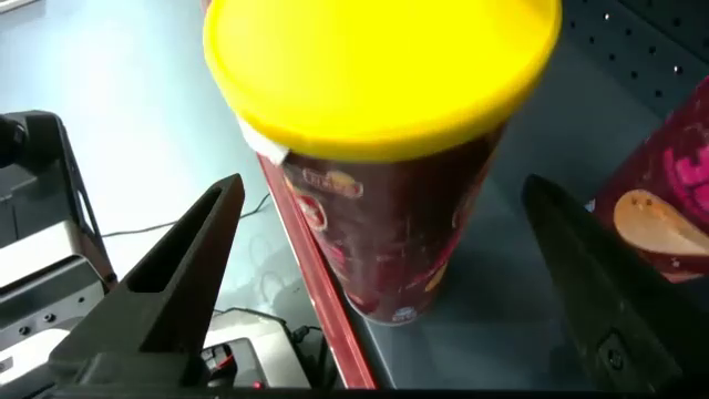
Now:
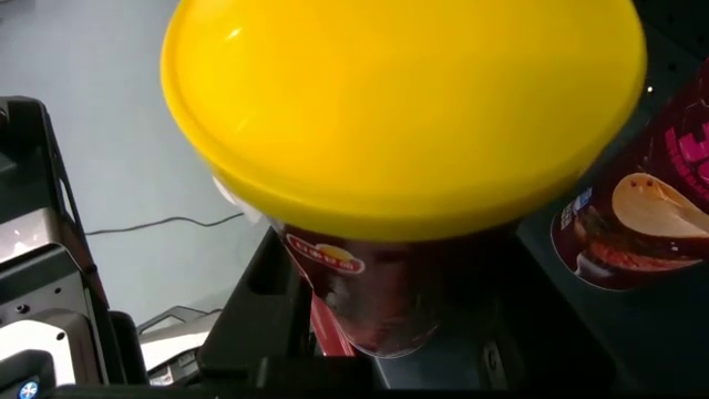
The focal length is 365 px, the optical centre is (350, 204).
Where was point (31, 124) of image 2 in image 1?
[49, 138]
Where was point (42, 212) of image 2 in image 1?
[63, 225]
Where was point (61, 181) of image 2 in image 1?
[79, 192]
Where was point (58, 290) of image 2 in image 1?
[81, 300]
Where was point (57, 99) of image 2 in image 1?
[70, 103]
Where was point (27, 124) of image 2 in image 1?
[44, 138]
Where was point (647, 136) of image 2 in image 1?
[647, 155]
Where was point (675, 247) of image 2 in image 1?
[676, 262]
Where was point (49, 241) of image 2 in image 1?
[70, 252]
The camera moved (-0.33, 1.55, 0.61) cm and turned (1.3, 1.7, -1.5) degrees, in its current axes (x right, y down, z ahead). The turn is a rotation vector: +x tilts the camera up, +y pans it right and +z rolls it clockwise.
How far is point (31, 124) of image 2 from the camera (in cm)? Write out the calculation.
Same point in image 1: (49, 138)
Lens distortion: small
Without the rotation = (49, 138) rotated by (-1.3, -1.7, 1.5) degrees = (33, 137)
Shift in y = 137 − 124 = 13 px
Pixels from centre = 137 − 204 = -67 px
Depth = (focal length × move down − pixels from centre × move ahead) ÷ shift = (365 × 1.55 − (-67) × 0.61) ÷ 13 = (565.75 − (-40.87)) ÷ 13 = 606.62 ÷ 13 = 46.7 cm
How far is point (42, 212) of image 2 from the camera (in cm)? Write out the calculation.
Same point in image 1: (63, 225)
Lens distortion: small
Without the rotation = (63, 225) rotated by (-1.3, -1.7, 1.5) degrees = (44, 226)
Shift in y = 226 − 212 = 14 px
Pixels from centre = 226 − 204 = 22 px
Depth = (focal length × move down − pixels from centre × move ahead) ÷ shift = (365 × 1.55 − 22 × 0.61) ÷ 14 = (565.75 − 13.42) ÷ 14 = 552.33 ÷ 14 = 39.5 cm
